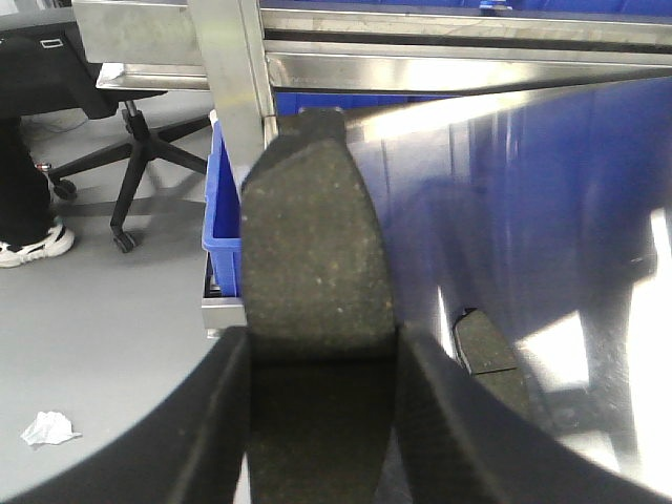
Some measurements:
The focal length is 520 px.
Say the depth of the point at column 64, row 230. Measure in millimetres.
It's roughly 1539mm from the lens.

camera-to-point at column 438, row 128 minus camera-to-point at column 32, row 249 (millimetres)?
Estimated -939mm.

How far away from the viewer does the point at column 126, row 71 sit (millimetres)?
592mm, roughly.

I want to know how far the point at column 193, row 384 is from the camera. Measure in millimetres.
90mm from the camera.

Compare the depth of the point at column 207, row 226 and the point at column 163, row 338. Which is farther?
The point at column 163, row 338, by depth.

